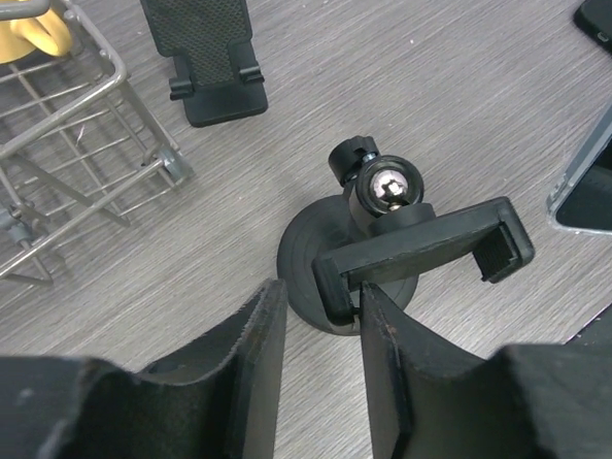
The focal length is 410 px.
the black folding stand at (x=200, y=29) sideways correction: Left 9 cm.
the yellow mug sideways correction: Left 20 cm.
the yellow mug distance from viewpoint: 29 cm.
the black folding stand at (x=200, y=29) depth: 28 cm.
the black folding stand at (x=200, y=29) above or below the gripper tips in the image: Above.
